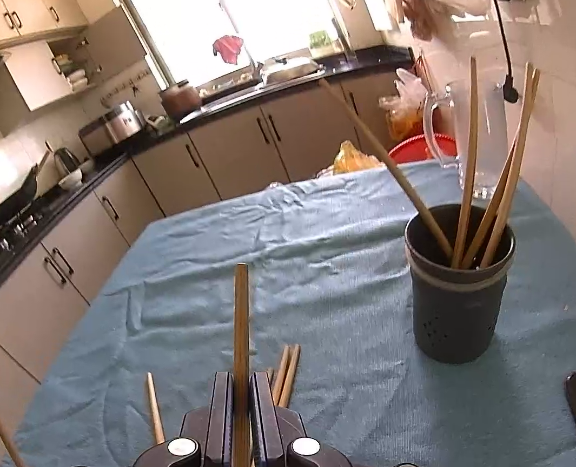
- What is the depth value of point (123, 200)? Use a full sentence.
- The depth of point (123, 200) is 146.4 centimetres.
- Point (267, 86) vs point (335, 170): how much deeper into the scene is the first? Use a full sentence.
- With point (335, 170) set to zero depth, point (267, 86) sits at 62.2 centimetres.
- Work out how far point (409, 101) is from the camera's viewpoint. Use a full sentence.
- From where the picture was taken, point (409, 101) is about 109.1 centimetres away.
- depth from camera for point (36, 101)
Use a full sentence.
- Point (36, 101) sits 124.8 centimetres from the camera.
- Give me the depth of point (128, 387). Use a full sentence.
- Point (128, 387) lies at roughly 29.9 centimetres from the camera.
